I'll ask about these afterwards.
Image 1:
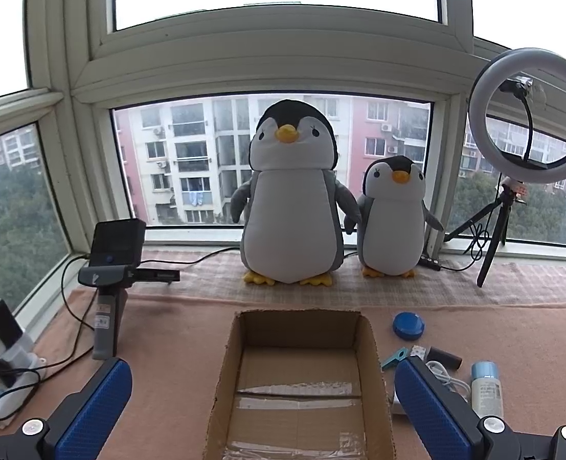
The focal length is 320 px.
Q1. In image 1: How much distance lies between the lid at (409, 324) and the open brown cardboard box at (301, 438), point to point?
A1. approx 8.6 in

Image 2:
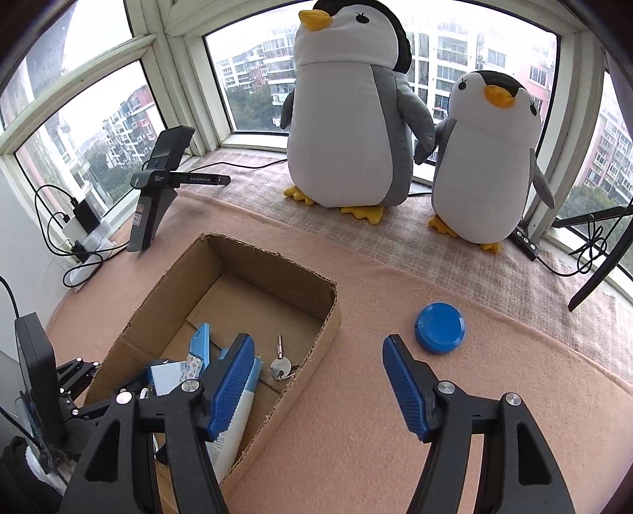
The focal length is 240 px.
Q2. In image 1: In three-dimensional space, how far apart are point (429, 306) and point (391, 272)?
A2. Around 3.2 in, point to point.

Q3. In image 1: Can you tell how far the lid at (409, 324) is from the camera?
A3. 15.3 in or so.

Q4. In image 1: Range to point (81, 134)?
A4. That's 19.1 in.

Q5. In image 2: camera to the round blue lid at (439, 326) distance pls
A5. The depth is 8.1 in.

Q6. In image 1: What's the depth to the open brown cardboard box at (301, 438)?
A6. Close to 10.0 in.

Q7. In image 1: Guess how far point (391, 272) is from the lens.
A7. It's 18.9 in away.

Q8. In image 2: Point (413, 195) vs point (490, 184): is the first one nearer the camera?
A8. no

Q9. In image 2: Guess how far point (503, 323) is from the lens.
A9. The depth is 8.0 in.

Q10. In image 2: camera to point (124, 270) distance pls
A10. Around 13.1 in.

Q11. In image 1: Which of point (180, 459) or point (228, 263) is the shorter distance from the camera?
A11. Point (180, 459).

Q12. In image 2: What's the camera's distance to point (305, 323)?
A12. That's 9.3 in.

